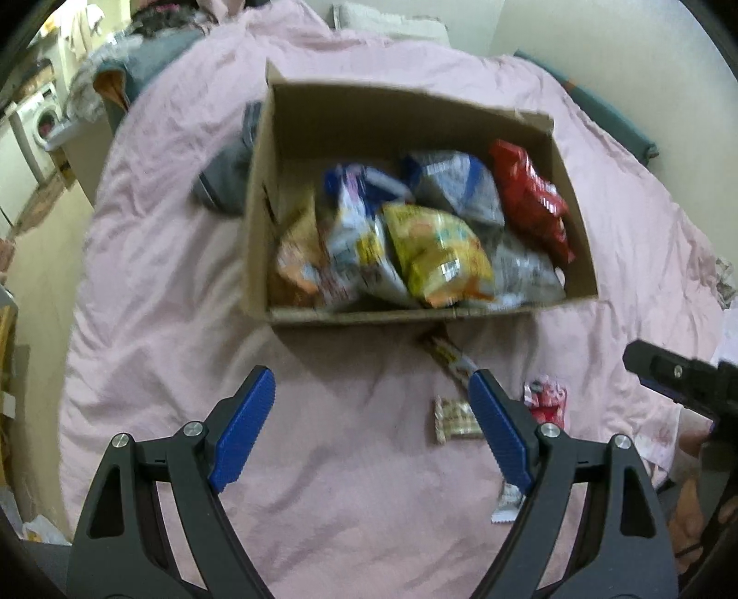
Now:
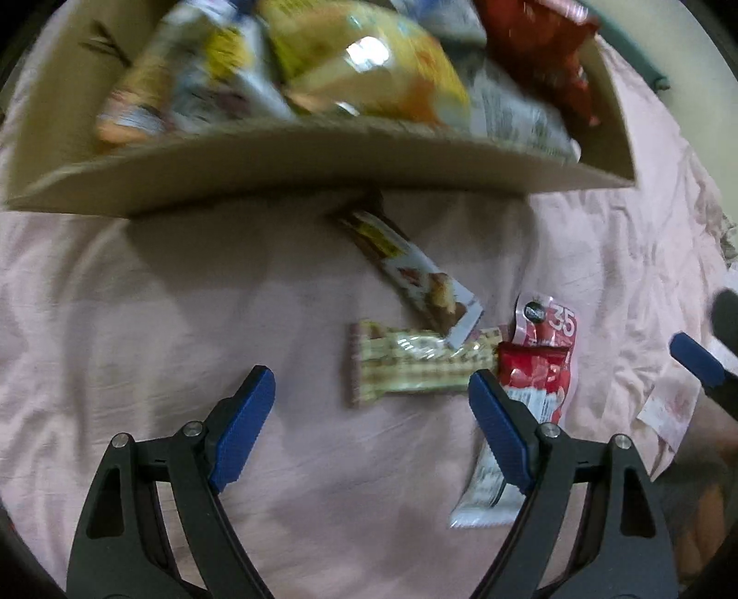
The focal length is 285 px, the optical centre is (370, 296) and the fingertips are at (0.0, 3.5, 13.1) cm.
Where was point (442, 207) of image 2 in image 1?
[479, 328]
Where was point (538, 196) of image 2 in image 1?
[540, 310]
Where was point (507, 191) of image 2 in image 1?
[518, 312]
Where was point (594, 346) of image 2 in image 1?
[582, 405]
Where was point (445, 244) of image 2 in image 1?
[480, 351]
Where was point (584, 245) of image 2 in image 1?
[574, 337]
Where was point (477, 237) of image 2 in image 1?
[499, 344]
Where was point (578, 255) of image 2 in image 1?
[569, 346]
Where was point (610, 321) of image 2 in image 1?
[592, 386]
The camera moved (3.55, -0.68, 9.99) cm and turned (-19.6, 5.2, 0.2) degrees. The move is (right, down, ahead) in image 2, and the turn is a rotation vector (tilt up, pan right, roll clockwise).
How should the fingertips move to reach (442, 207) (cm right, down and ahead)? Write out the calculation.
In image 1: (479, 328)
Lens distortion: too large to triangulate
Depth ≈ 14.3 cm
Right of the camera ≈ 3.8 cm
Down from the camera ≈ -4.7 cm
Offset = (right, down, depth) - fingertips = (3.8, -4.7, 14.3) - (0.0, 3.5, 13.1) = (3.8, -8.2, 1.2) cm
If I closed now, would that point be between the fingertips? no
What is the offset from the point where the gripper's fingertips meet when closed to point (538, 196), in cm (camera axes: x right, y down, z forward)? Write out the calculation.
In image 1: (540, 310)
Lens distortion: large, but it mostly cancels out here
With the camera's turn undone = (540, 310) rotated by (19.6, -5.2, -0.2) degrees = (513, 211)
Parallax in x = 513 - 538 = -25 px
Pixels from centre = 513 - 370 = 143 px
Depth = (focal length × move right - pixels from centre × move ahead) / parallax = (285 × 3.55 - 143 × 9.99) / (-25) = (1011.75 - 1428.57) / (-25) = -416.82 / (-25) = 16.7 cm
Right of the camera ≈ 11.8 cm
Down from the camera ≈ -7.1 cm
Offset = (right, down, depth) - fingertips = (11.8, -7.1, 16.7) - (0.0, 3.5, 13.1) = (11.8, -10.6, 3.6) cm
If I closed now, would that point be between the fingertips? no
